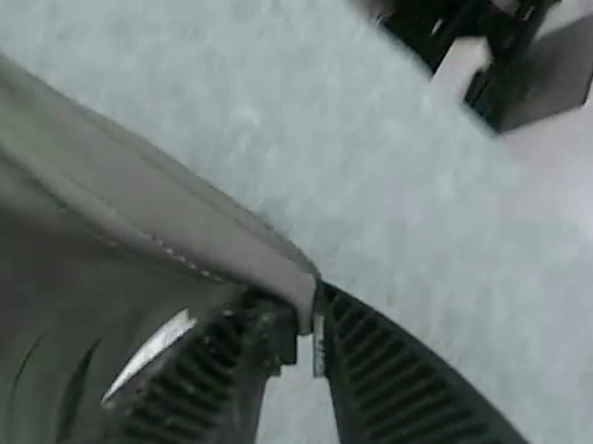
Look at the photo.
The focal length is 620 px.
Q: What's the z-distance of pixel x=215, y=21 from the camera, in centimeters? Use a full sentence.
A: The distance between the lens and pixel x=215, y=21 is 31.8 centimeters.
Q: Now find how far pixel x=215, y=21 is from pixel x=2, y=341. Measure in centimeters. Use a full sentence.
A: The real-world distance between pixel x=2, y=341 and pixel x=215, y=21 is approximately 17.8 centimeters.
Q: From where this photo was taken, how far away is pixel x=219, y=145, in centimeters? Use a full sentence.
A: The distance between the lens and pixel x=219, y=145 is 31.2 centimeters.
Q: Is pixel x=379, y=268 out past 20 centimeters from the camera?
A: Yes
